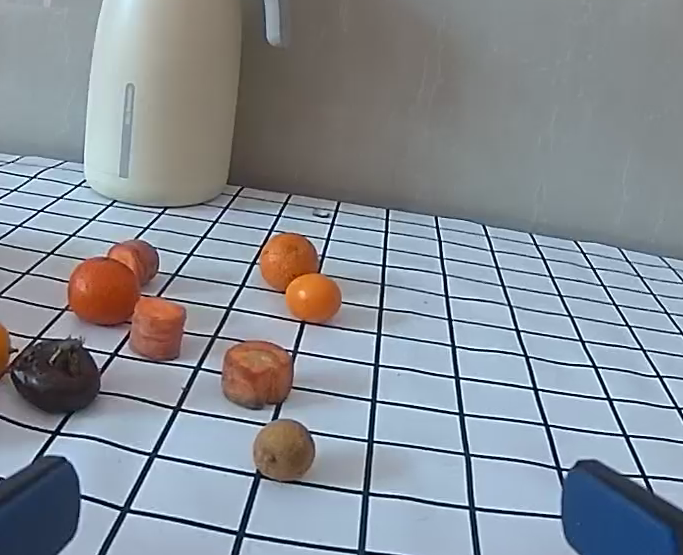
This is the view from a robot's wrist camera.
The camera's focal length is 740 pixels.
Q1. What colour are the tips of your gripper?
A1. Blue and black

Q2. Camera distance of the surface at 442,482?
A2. 0.333 meters

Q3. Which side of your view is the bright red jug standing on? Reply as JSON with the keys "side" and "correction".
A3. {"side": "left", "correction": "The jug is cream, not bright red."}

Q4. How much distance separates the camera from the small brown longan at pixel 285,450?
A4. 0.309 meters

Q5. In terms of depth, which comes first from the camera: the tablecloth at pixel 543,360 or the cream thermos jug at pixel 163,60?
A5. The tablecloth

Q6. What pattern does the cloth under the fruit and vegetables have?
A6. A grid of black lines on white

